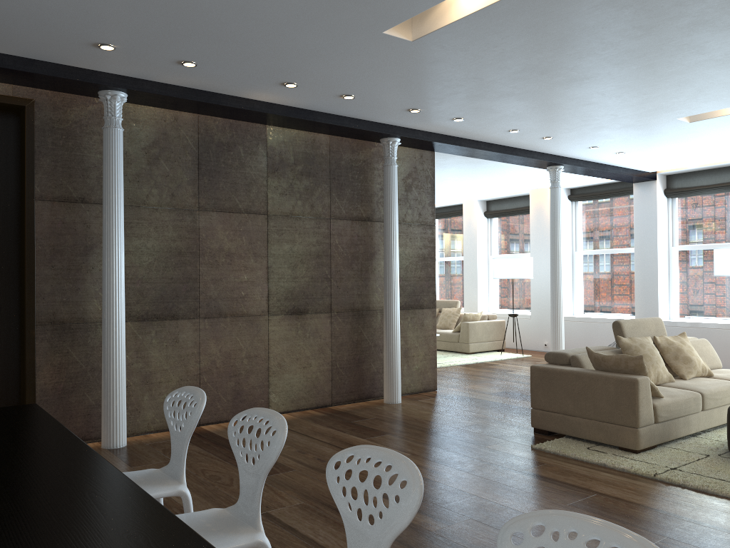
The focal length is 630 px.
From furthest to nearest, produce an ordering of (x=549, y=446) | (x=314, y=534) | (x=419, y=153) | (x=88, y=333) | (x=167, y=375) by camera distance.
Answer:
(x=419, y=153), (x=167, y=375), (x=88, y=333), (x=549, y=446), (x=314, y=534)

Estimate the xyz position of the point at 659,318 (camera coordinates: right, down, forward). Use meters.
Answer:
(2.96, 0.45, 6.36)

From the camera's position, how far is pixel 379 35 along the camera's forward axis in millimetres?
4290

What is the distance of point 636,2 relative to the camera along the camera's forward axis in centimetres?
381

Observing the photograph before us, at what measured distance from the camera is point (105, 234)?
514cm

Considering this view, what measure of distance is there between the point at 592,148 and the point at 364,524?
725cm

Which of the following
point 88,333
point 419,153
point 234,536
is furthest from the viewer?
point 419,153

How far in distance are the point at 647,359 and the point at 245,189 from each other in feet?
13.3

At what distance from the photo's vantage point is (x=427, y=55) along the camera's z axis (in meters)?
4.68

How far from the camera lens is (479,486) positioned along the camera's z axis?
407 centimetres

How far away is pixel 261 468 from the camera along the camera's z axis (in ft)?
7.58

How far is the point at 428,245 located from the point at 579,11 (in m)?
3.95

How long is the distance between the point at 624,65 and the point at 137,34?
3615mm

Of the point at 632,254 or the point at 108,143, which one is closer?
the point at 108,143

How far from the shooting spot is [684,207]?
1002cm

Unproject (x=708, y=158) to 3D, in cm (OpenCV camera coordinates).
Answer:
(476, -160, 875)

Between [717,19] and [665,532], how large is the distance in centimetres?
317

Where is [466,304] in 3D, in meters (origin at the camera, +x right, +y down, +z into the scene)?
(2.14, 0.64, 13.29)

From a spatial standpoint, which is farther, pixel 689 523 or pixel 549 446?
pixel 549 446

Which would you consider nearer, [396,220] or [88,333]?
[88,333]

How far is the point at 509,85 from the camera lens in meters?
5.43

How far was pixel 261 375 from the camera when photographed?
6247mm

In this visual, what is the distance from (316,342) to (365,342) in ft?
2.10
